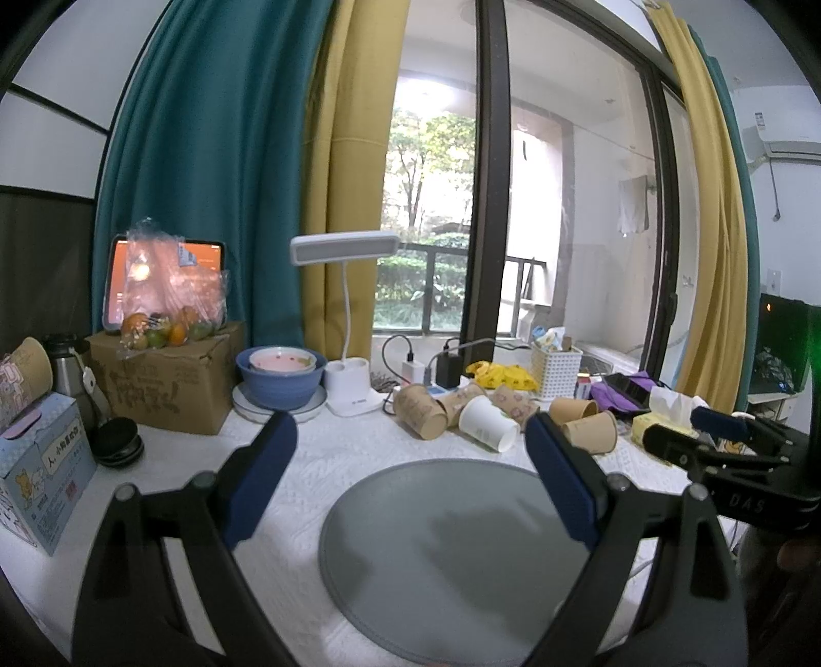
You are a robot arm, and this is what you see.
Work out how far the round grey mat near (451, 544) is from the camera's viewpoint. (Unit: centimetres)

26.7 cm

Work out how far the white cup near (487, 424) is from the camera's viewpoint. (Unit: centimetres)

45.6 cm

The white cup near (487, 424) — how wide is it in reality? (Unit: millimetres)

60 mm

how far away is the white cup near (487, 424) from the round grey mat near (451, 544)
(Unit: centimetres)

21.7 cm

